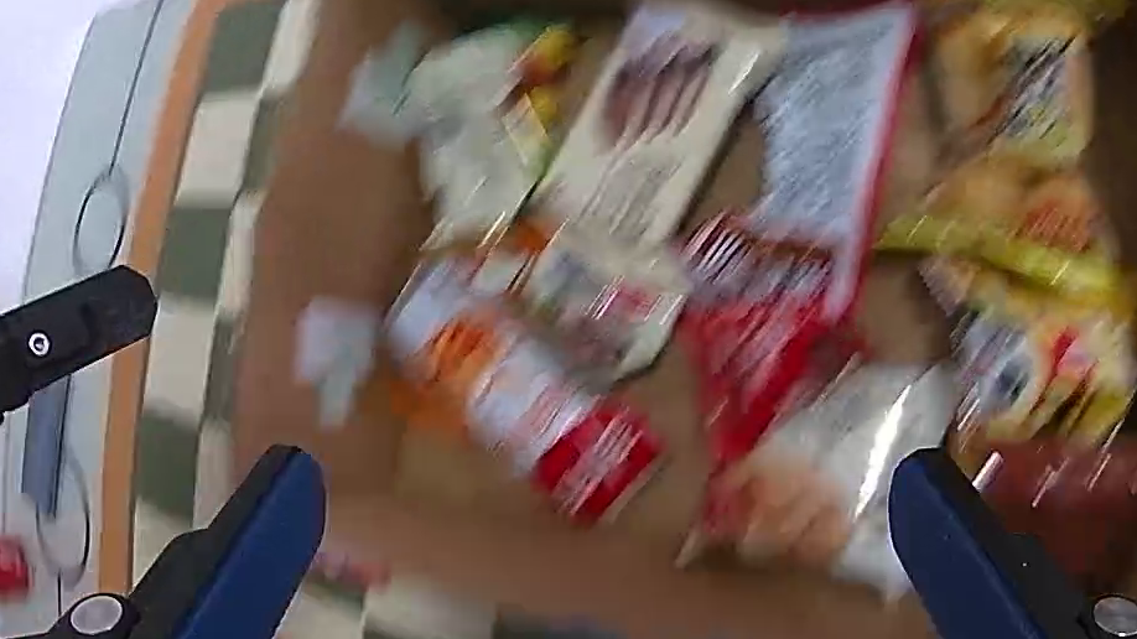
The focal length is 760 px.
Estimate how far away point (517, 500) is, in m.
0.322
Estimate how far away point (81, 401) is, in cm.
50.5
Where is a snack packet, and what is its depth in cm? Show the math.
Pixel: (571, 440)
Opposite edges: (404, 293), (631, 494)
Apparent size = √((631 - 404)² + (494 - 293)²) = 303 px
Physical size ≈ 12.2 cm
Distance from the camera = focal length × physical size / apparent size = 760 × 12.2 / 303 = 30.6 cm
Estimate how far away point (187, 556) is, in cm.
7.9
